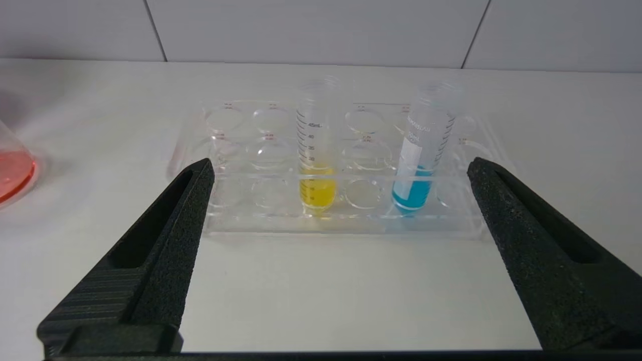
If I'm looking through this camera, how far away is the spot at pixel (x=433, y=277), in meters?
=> About 0.258m from the camera.
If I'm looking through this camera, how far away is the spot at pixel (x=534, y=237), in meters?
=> About 0.083m from the camera.
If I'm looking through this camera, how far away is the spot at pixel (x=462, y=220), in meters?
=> About 0.292m from the camera.
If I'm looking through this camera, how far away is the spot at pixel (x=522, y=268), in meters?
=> About 0.087m from the camera.
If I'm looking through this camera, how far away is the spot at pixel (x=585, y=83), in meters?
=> About 0.437m from the camera.
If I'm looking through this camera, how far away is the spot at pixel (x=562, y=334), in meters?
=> About 0.072m from the camera.
